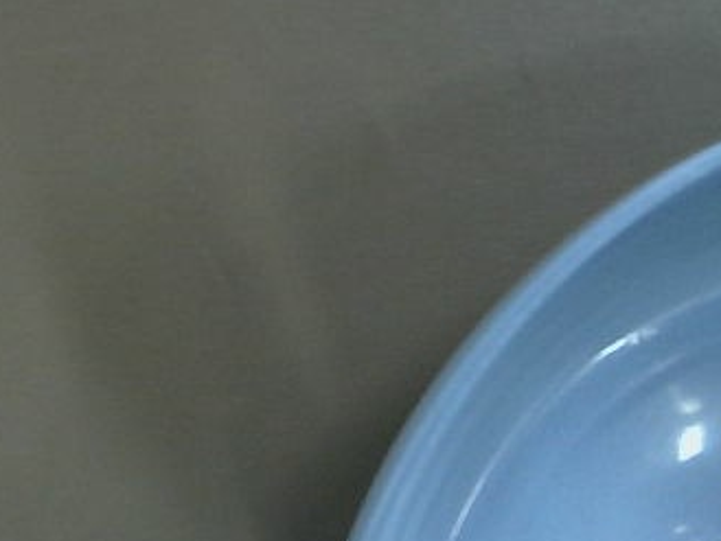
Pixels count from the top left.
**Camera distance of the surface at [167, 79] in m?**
Its depth is about 0.173 metres.

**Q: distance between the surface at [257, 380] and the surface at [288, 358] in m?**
Straight line: 0.007 metres.

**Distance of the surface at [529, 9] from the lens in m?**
0.198 metres.

